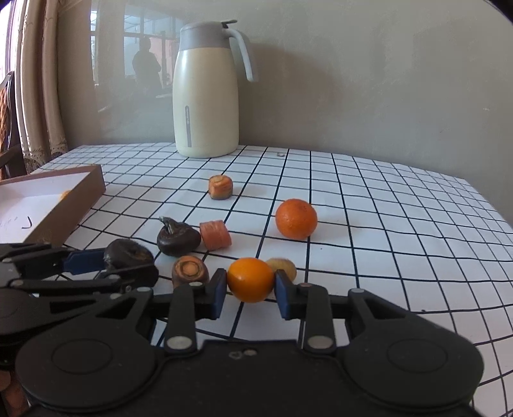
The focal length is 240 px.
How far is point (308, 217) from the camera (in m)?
0.229
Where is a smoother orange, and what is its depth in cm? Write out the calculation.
Pixel: (250, 277)
Endpoints: (250, 258), (250, 302)
Size in pixels = 302 - 258 = 44 px
Actual size ≈ 2.6 cm
Distance from the camera = focal length × actual size / size in pixels = 240 × 2.6 / 44 = 14.2 cm
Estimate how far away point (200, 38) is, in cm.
33.4
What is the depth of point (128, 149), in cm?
52.8
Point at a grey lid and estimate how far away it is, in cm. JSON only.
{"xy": [198, 34], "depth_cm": 32.8}
